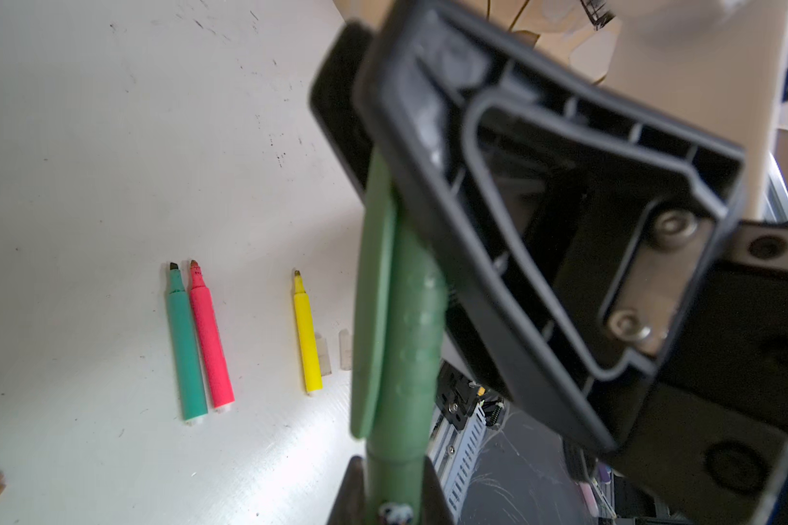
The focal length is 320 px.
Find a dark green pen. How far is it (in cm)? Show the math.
Pixel: (178, 303)
Opposite edges: (173, 263), (196, 422)
Apparent size = √((196 - 173)² + (422 - 263)²) = 161 px
Physical size ≈ 12.0 cm
Distance from the camera = focal length × physical size / apparent size = 320 × 12.0 / 161 = 23.9 cm
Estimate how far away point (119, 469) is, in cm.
21.0
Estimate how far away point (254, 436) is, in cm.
27.1
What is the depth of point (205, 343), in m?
0.26
